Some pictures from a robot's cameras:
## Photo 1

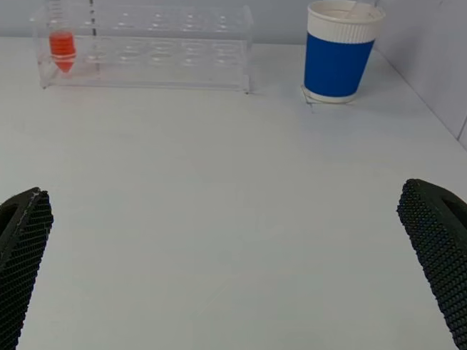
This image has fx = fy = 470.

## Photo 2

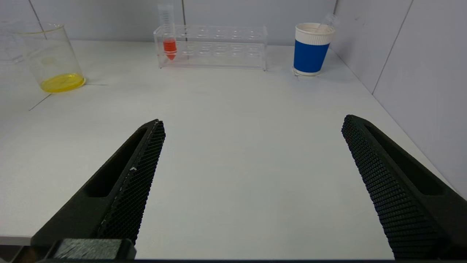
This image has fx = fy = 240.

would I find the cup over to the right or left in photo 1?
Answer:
Right.
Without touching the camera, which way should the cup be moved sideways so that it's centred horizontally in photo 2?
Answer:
Left.
